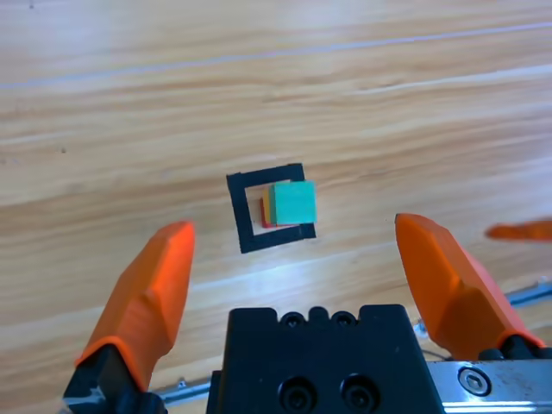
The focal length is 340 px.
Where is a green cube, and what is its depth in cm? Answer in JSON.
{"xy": [296, 202], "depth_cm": 35.7}
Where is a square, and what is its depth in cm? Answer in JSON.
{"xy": [237, 211], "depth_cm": 43.9}
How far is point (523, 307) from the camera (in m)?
0.492
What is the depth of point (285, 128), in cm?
45.6
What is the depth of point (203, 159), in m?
0.437
